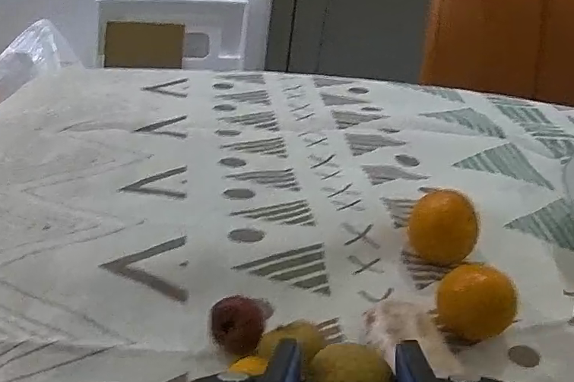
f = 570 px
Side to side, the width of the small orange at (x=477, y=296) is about 38 mm.
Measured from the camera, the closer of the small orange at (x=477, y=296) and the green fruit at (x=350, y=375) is the green fruit.
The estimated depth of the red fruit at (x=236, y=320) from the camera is 227 mm.
